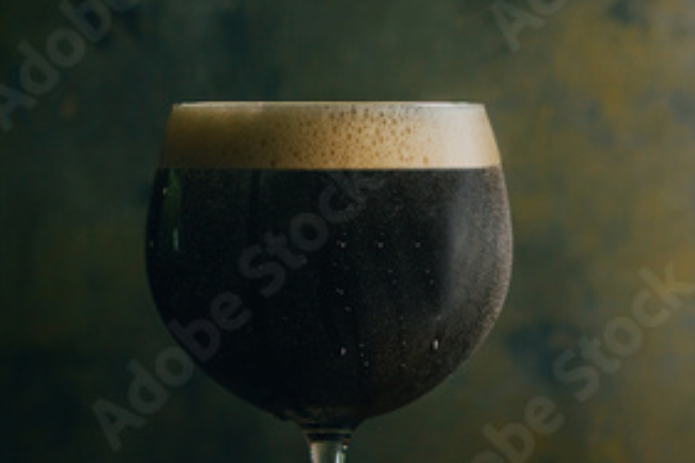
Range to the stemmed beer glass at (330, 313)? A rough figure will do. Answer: 875 millimetres
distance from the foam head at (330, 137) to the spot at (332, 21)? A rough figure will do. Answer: 234 millimetres
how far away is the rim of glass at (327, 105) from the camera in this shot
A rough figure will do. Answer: 878 millimetres
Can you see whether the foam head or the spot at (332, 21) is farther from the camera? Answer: the spot at (332, 21)
